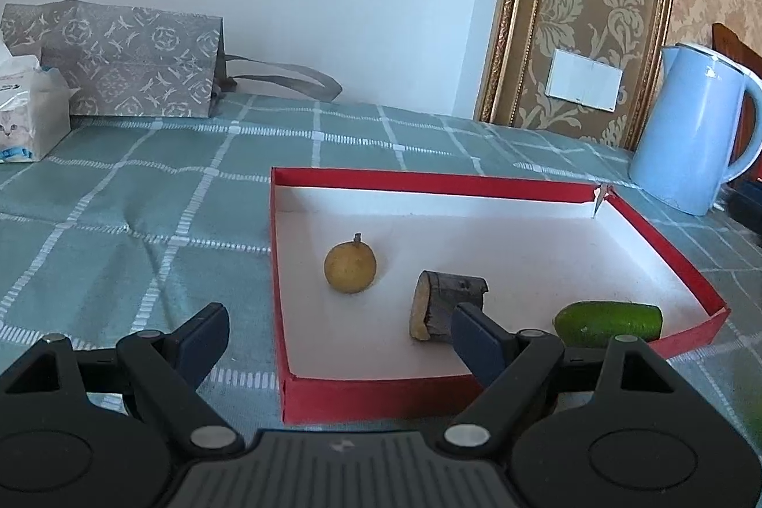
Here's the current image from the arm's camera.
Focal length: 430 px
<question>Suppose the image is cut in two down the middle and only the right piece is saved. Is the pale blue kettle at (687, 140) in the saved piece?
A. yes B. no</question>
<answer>A</answer>
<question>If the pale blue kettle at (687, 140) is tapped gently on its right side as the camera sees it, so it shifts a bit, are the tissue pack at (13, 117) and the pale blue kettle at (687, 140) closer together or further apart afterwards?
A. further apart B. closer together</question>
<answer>B</answer>
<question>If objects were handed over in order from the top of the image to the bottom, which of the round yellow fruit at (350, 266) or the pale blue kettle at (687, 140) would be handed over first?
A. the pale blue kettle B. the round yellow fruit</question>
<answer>A</answer>
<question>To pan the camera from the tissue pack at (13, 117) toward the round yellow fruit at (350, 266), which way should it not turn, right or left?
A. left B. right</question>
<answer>A</answer>
